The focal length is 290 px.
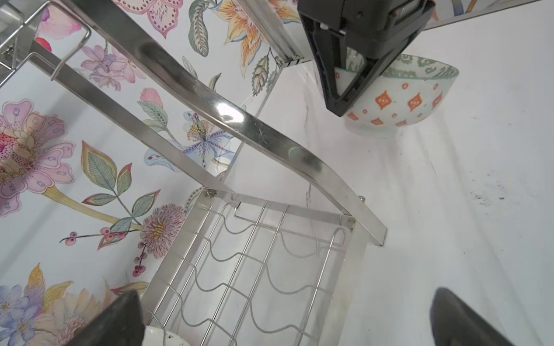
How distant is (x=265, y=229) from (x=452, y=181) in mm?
252

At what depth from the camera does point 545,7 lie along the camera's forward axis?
0.329 meters

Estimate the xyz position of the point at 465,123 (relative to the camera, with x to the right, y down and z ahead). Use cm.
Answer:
(21.5, -5.4, 32.4)

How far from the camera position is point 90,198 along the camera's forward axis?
48.9 centimetres

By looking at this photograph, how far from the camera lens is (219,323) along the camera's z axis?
406 millimetres

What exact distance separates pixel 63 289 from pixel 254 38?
22.36 inches

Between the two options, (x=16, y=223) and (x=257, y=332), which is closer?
(x=257, y=332)

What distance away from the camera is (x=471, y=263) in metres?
0.261

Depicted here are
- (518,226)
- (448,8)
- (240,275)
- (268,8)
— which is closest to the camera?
(518,226)

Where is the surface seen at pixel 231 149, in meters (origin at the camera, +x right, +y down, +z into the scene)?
(-0.096, -0.051, 0.641)

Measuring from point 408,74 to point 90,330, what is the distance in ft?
0.641

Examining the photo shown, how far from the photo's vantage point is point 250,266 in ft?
1.378

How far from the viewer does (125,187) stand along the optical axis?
52.2 cm

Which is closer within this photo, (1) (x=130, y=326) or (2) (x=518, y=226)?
(1) (x=130, y=326)

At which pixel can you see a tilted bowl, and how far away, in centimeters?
[403, 97], 18.7 centimeters

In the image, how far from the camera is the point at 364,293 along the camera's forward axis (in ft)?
1.013

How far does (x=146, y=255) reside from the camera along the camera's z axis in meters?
0.548

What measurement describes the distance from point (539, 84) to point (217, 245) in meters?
0.463
